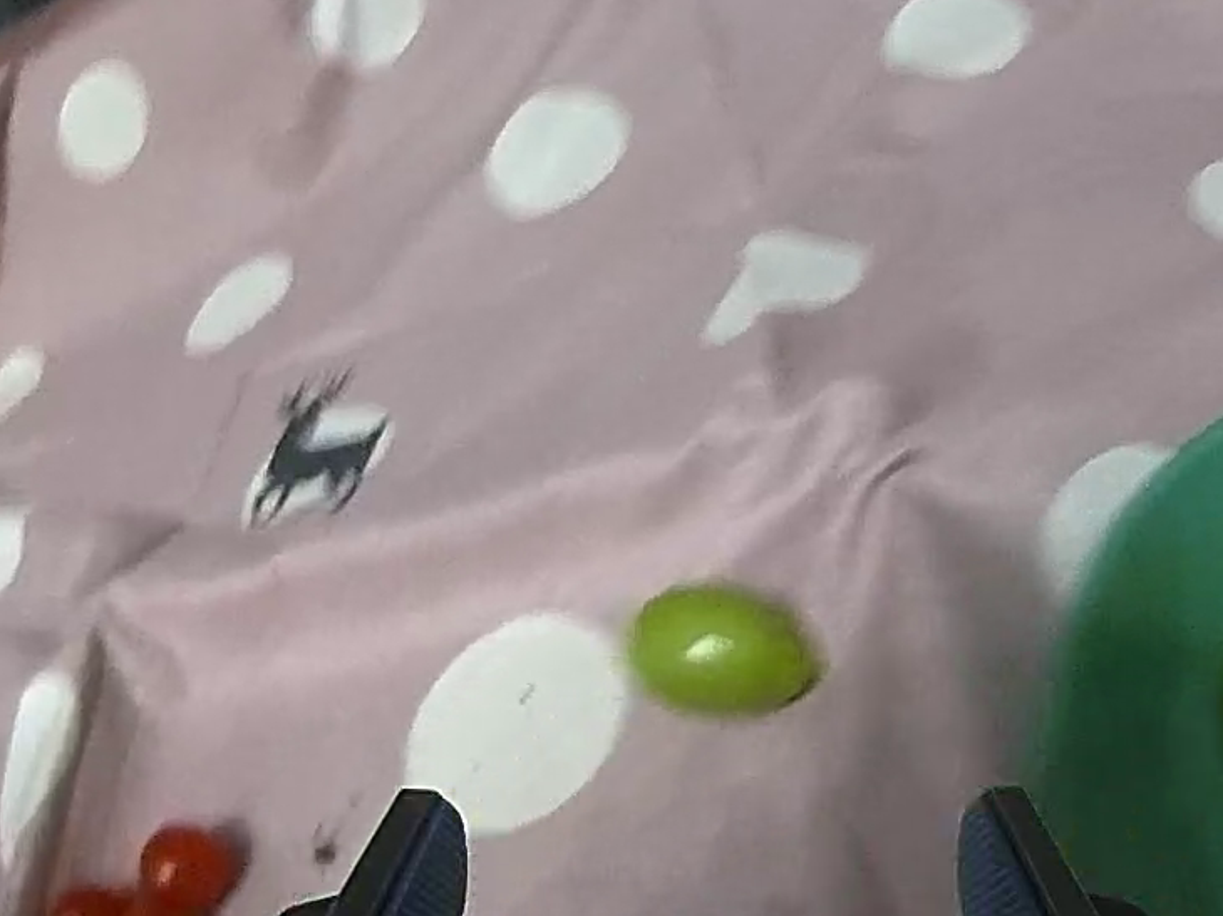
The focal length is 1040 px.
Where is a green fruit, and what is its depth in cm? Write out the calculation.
Position in the image: (709, 650)
Endpoints: (630, 649), (811, 649)
Apparent size = 811 - 630 = 181 px
Real size ~ 4.5 cm
Depth = focal length * real size / apparent size = 1040 * 4.5 / 181 = 25.9 cm
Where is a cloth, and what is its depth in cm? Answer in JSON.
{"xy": [793, 151], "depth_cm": 42.3}
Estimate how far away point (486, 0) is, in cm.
47.7
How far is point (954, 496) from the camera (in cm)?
25.5
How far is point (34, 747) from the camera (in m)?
0.29
